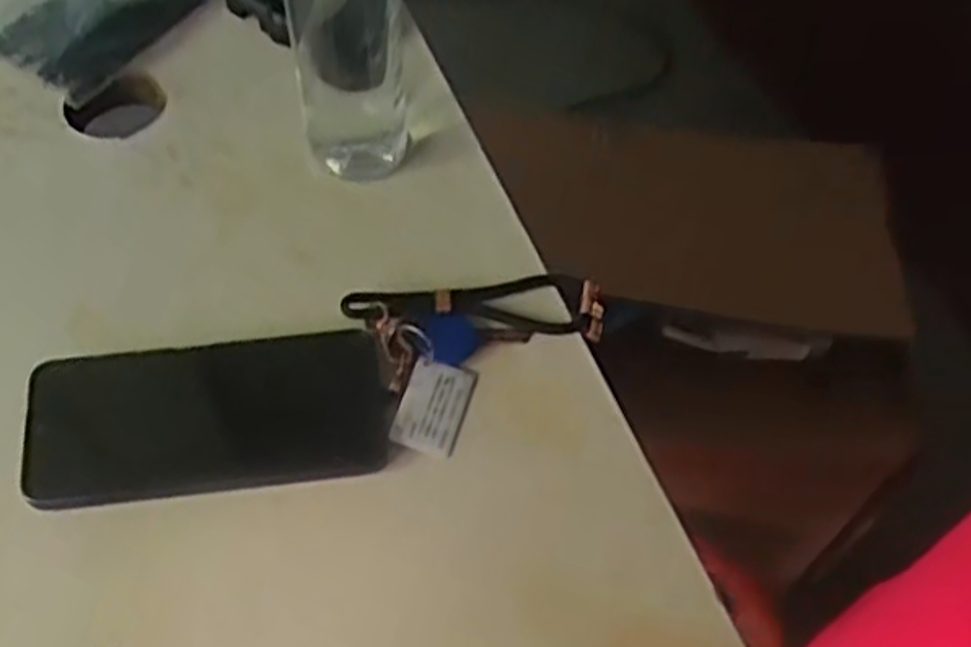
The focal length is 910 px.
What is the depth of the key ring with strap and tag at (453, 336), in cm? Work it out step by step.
Edge pixels: (344, 314), (600, 289)
Real span ≈ 12.8 cm
Span in pixels = √((600 - 344)² + (314 - 289)²) = 257 px
Distance from the camera = focal length × real span / span in pixels = 910 × 12.8 / 257 = 45.3 cm
